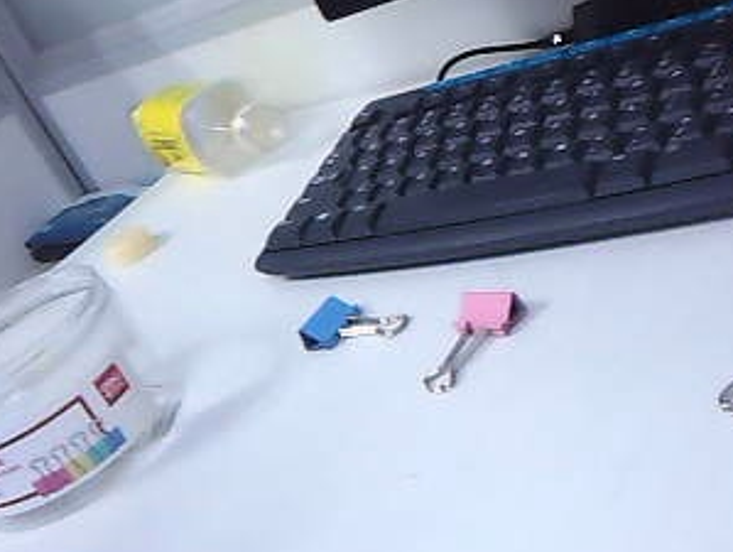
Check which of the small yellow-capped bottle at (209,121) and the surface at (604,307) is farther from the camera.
The small yellow-capped bottle at (209,121).
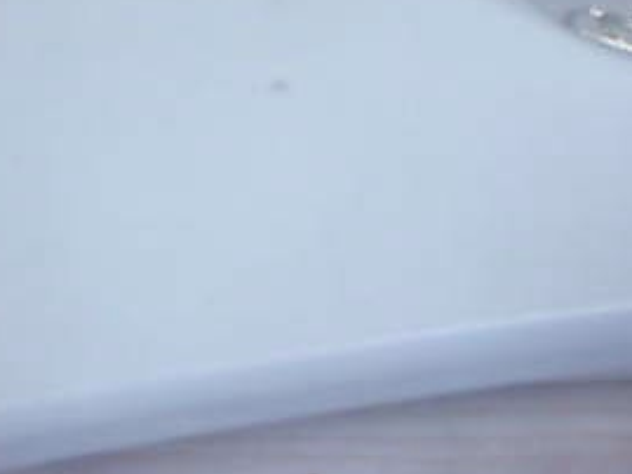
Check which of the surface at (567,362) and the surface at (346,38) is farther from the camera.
The surface at (346,38).
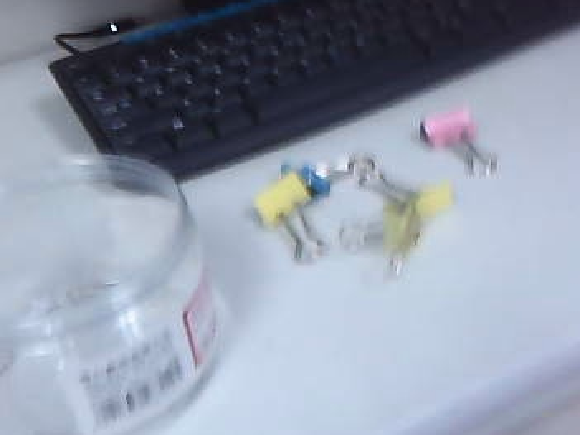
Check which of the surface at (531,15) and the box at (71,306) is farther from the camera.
The surface at (531,15).
